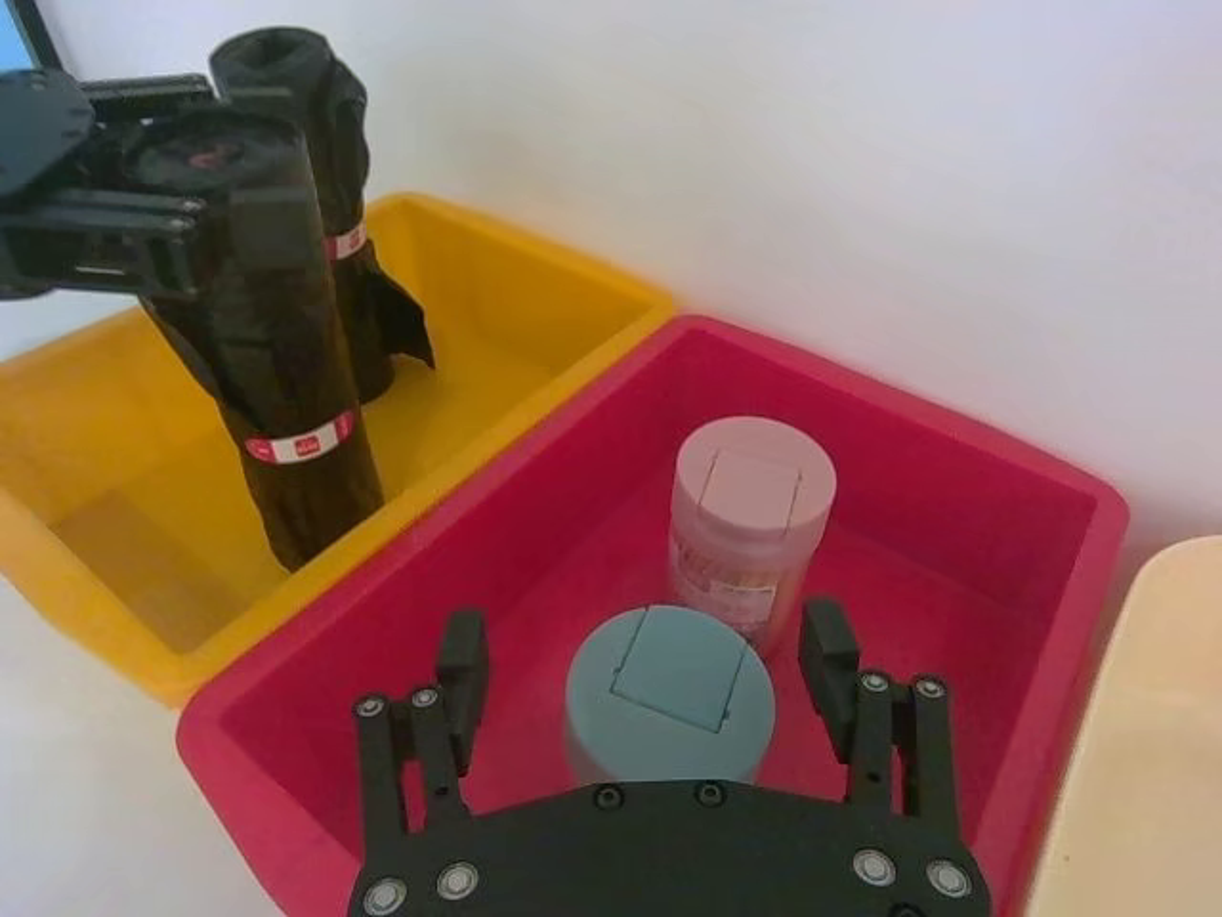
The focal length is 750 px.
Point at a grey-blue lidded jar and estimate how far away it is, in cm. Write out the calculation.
Pixel: (669, 698)
Edge pixels: (566, 693), (772, 693)
Size in pixels = 772 − 566 = 206 px
Real size ≈ 4.8 cm
Depth = focal length × real size ÷ size in pixels = 750 × 4.8 ÷ 206 = 17.5 cm
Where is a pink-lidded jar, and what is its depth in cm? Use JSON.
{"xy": [749, 497], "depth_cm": 22.5}
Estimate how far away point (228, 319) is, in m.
0.207
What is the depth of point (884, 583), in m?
0.299
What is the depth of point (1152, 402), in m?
0.237
